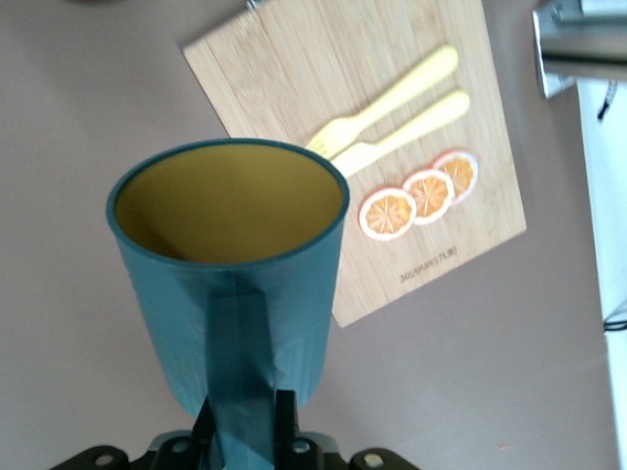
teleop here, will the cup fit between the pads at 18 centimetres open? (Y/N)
Y
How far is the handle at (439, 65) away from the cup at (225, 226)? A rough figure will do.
28 centimetres
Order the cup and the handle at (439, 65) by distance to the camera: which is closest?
the cup
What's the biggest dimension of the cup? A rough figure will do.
12 centimetres
